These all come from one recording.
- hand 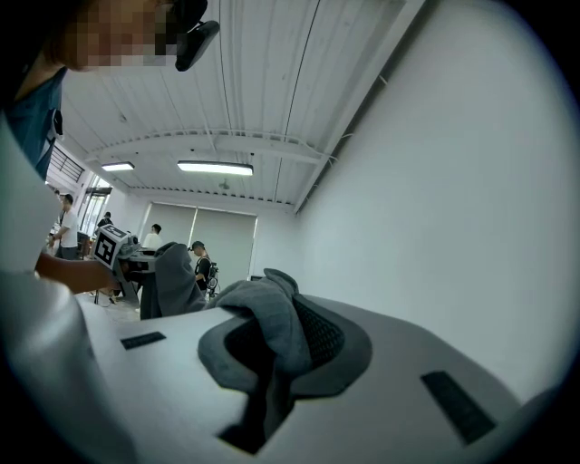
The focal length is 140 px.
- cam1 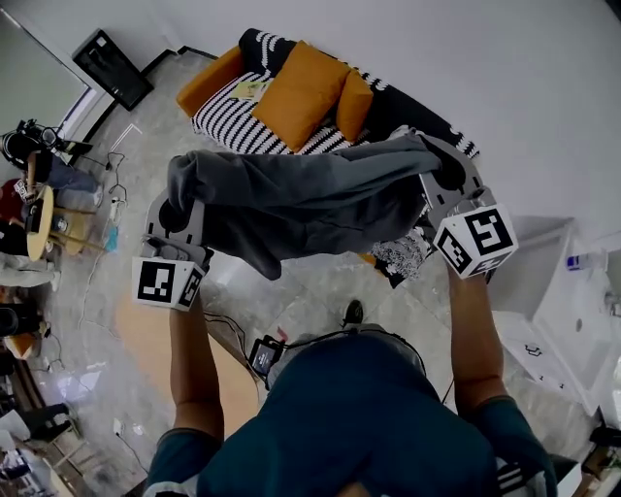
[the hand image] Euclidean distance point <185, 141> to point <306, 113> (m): 1.67
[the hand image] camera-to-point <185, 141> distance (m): 1.44
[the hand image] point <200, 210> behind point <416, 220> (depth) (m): 2.72
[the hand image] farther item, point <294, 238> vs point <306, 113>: point <294, 238>
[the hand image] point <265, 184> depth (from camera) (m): 2.70
